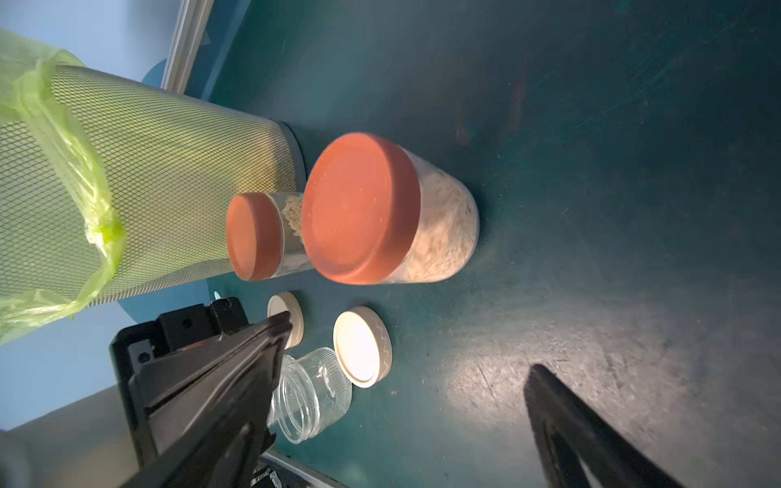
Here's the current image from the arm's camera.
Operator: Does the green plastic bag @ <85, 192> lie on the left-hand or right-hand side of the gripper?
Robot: Left.
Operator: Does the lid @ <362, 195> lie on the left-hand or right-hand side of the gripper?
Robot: Left.
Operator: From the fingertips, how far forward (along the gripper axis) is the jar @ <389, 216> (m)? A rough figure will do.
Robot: Approx. 0.06 meters.
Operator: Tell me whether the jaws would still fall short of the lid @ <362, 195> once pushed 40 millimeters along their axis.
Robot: Yes.
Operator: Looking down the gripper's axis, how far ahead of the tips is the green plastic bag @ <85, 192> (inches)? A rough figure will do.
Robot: Approx. 5 inches.
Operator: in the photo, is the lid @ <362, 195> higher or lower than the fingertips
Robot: Higher.
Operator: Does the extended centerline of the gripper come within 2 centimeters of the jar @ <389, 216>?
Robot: No.
